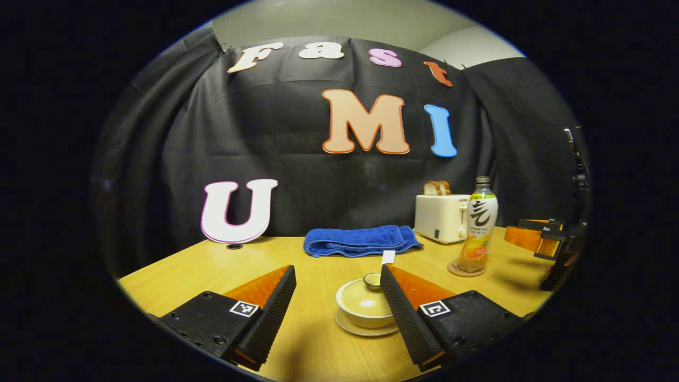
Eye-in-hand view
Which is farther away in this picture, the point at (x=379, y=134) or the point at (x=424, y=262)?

The point at (x=379, y=134)

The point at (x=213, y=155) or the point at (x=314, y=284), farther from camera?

The point at (x=213, y=155)

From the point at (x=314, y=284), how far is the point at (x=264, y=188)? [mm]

546 millimetres

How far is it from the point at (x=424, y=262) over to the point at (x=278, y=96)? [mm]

952 millimetres

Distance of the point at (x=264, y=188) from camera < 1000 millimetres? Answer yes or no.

Yes

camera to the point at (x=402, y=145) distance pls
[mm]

737 millimetres

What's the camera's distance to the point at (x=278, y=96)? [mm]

661 millimetres

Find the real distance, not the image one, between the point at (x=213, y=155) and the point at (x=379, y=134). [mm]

806 millimetres

